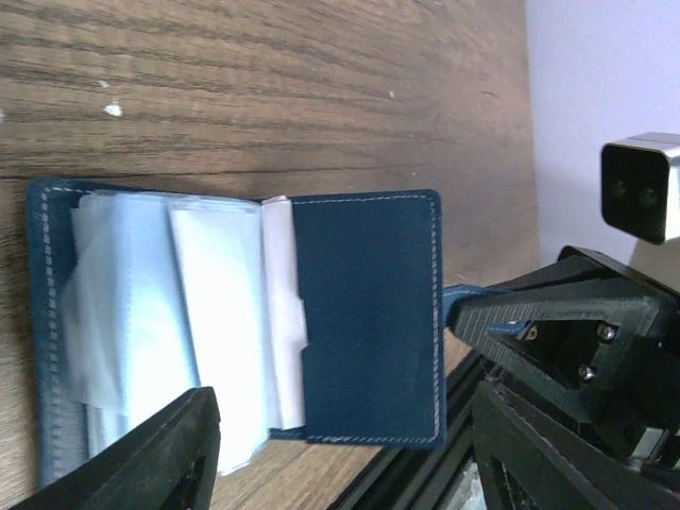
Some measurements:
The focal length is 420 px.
Input: How far from the camera would you say the spot at (651,406) is in millimetres?
Output: 172 millimeters
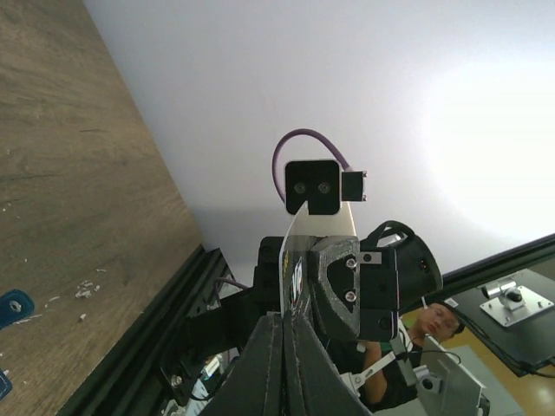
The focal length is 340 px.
Input: How far from the camera would you say the spot at (277,70) is in millimetres?
Output: 710 millimeters
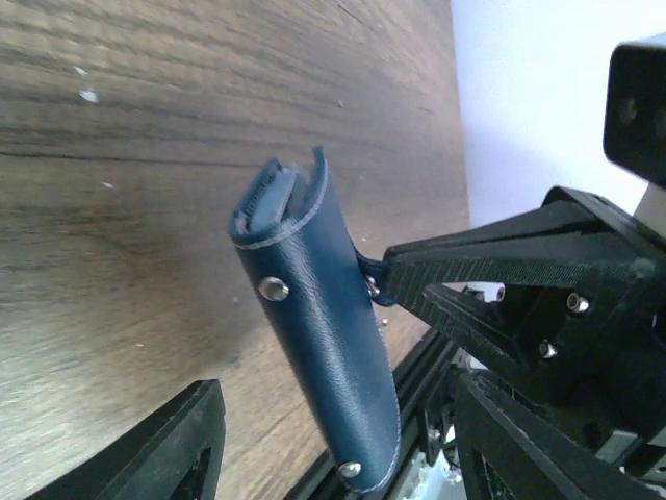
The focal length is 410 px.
Input: How far from the camera would you say the spot at (643,281) is in millimetres?
Output: 120 millimeters
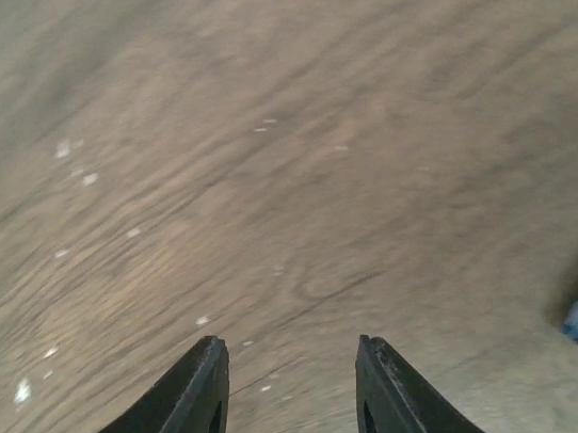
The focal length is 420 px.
Input: How far from the camera would you say the spot at (201,385) is in millimetres?
Output: 73 millimeters
